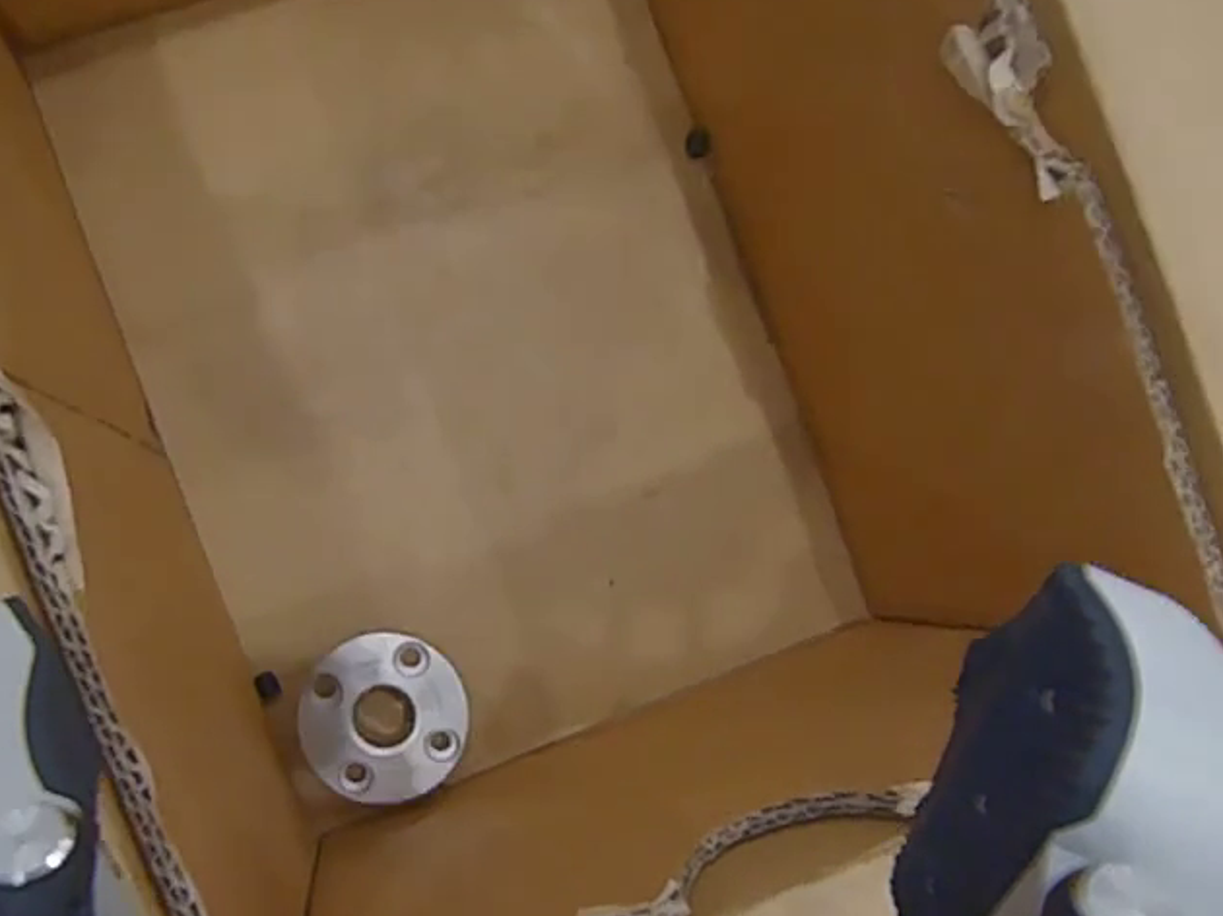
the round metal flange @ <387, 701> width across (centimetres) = 5.5
